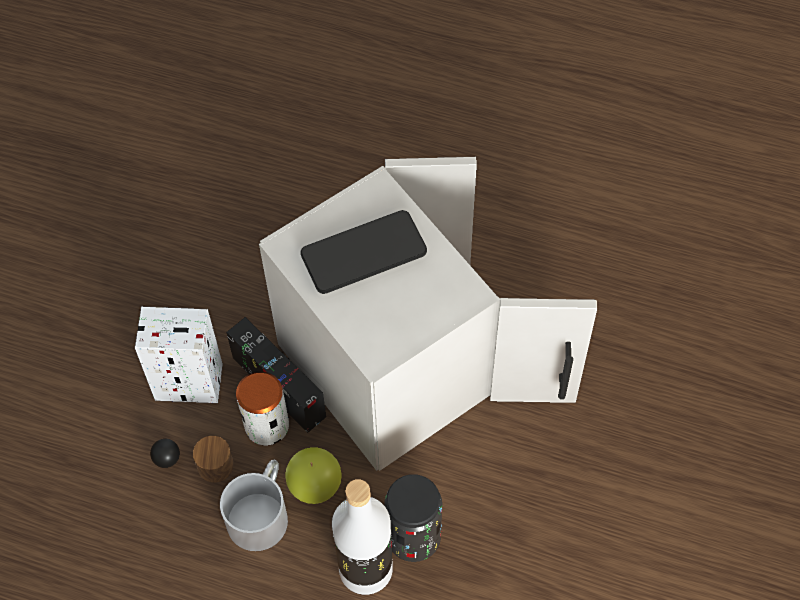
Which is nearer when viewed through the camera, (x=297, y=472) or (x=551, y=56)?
(x=297, y=472)

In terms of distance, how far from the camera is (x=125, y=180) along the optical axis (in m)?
2.340

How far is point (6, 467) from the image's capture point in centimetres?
210.0

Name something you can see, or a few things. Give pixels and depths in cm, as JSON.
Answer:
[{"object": "cylinder", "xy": [213, 458], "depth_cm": 204.9}, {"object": "box", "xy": [277, 364], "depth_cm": 207.8}]

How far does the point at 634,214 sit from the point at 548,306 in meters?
0.479

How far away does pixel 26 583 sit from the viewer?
2.015 meters

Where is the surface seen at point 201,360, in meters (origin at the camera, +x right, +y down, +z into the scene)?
(-0.280, 0.085, 2.019)

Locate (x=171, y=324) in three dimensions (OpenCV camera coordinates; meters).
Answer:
(-0.322, 0.034, 2.011)

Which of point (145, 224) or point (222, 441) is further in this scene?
point (145, 224)

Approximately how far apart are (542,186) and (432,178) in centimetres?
36.1

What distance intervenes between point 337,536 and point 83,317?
0.622 metres

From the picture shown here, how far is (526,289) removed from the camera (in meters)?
2.234

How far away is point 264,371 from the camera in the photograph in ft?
6.826

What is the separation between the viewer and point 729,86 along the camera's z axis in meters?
2.418

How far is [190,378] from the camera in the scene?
2.073 meters

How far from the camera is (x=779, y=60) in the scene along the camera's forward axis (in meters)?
2.443

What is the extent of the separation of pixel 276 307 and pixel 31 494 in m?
0.450

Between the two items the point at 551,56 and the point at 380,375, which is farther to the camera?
the point at 551,56
